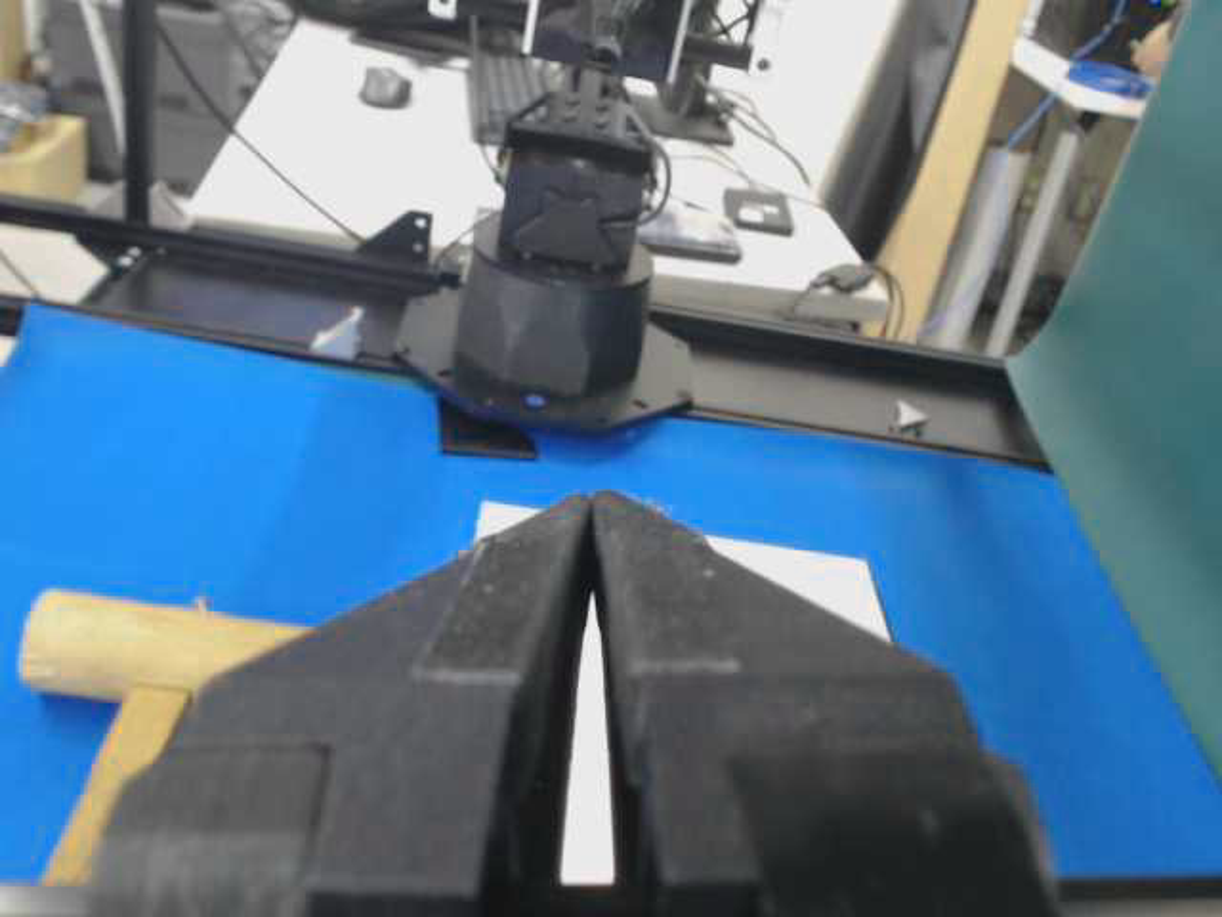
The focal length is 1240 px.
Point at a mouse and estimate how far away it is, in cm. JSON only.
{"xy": [386, 81], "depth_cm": 144.5}
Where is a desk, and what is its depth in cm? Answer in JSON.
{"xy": [346, 134], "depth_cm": 132.0}
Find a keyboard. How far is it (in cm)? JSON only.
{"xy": [501, 86], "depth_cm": 151.7}
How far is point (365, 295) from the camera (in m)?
0.912
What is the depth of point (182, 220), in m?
1.002
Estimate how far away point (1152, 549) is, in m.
0.702
